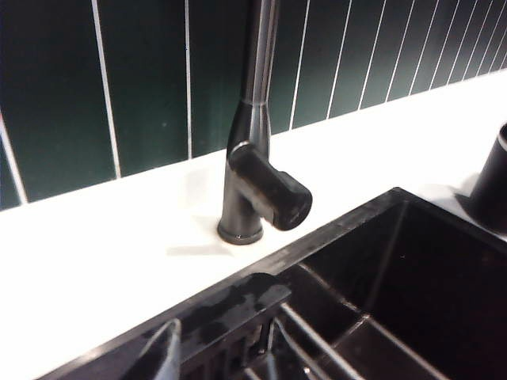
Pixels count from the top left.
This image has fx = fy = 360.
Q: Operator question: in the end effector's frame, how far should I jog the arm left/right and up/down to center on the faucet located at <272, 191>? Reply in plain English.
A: Go 16 millimeters right and 52 millimeters down.
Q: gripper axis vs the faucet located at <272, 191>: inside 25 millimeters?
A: Nope
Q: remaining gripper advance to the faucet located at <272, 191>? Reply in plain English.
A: Approximately 171 millimeters.
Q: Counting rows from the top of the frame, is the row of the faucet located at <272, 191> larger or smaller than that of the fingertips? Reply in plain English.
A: The row number is smaller for the faucet located at <272, 191>.
